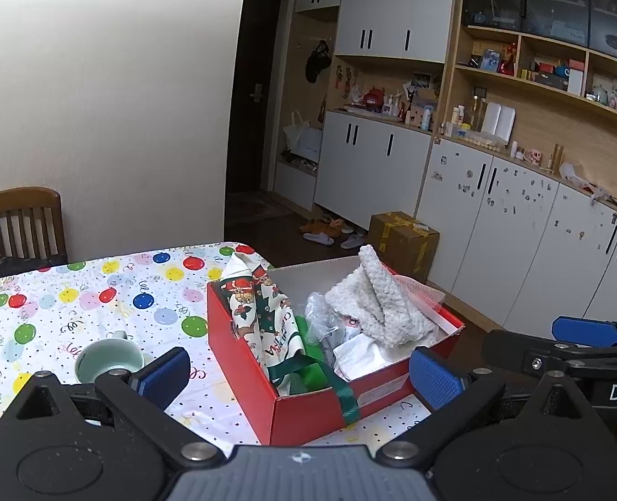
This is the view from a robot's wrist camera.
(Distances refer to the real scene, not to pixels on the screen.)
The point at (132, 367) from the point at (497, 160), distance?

Roughly 1.859 m

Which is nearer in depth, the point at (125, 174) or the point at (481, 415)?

The point at (481, 415)

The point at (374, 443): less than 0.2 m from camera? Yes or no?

No

